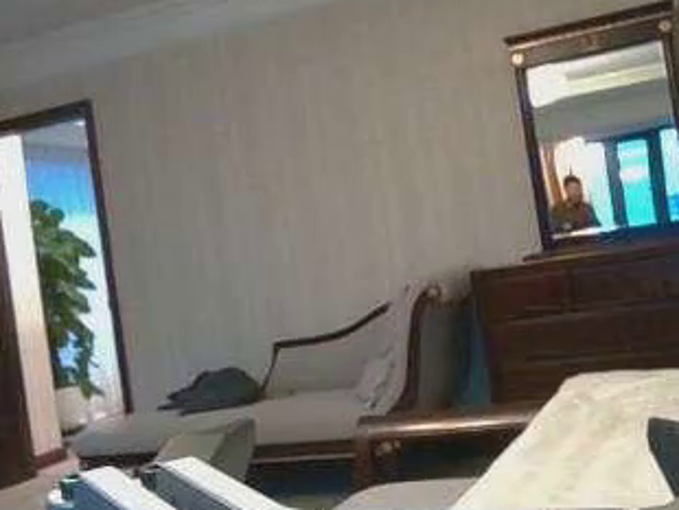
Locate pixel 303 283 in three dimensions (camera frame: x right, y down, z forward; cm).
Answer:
(-17.0, 13.6, 424.2)

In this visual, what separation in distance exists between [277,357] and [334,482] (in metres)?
0.718

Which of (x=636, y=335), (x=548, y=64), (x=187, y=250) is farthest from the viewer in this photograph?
(x=187, y=250)

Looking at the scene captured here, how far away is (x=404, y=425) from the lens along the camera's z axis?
2.032 metres

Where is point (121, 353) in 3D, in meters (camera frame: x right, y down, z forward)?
(-1.135, 0.515, 4.639)

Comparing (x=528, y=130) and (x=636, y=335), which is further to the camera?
(x=528, y=130)

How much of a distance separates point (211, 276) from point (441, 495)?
109.66 inches

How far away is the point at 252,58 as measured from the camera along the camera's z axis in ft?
14.162

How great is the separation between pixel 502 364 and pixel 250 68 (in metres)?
1.969

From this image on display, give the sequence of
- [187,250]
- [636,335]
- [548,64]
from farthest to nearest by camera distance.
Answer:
[187,250], [548,64], [636,335]

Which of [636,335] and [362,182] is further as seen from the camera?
[362,182]

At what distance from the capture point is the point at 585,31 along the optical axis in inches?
142.40

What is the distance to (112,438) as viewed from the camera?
386.7 centimetres

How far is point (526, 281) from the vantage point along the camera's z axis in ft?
10.963

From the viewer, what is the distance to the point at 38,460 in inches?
200.85

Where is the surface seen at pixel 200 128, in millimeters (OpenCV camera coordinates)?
(-700, -649, 4446)

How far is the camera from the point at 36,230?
5769 millimetres

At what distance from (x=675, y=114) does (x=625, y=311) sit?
923 mm

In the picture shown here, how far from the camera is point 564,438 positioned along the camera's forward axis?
140.5 centimetres

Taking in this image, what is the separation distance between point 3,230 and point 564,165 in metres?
3.220

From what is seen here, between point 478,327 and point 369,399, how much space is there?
598 millimetres

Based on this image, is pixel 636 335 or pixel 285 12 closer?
pixel 636 335

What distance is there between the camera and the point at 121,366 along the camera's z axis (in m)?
4.637
